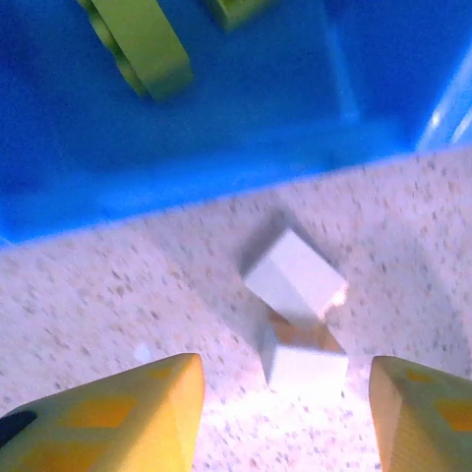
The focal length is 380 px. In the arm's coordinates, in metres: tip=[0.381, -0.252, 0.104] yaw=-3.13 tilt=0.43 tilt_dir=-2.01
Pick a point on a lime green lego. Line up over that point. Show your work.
Lime green lego: pixel (133, 29)
Spot straight below the gripper: (248, 291)
Error right in the image ≈ -0.043 m
Error up in the image ≈ 0.102 m
Image right, in the arm's axes = (cos(yaw), sin(yaw)) = (cos(-3.13), sin(-3.13)) = (-1.000, -0.012)
Image up, in the arm's axes = (-sin(yaw), cos(yaw)) = (0.012, -1.000)
Move = error right × image right + error up × image up = -0.043 × (-1.000, -0.012) + 0.102 × (0.012, -1.000) = (0.044, -0.101) m
New position = tip + move = (0.381, -0.252) + (0.044, -0.101) = (0.425, -0.353) m
Distance to move = √(0.044² + (-0.101)²) = 0.110 m
Lined up to begin with (within 0.02 m)? 0.110 ≥ 0.02, so no
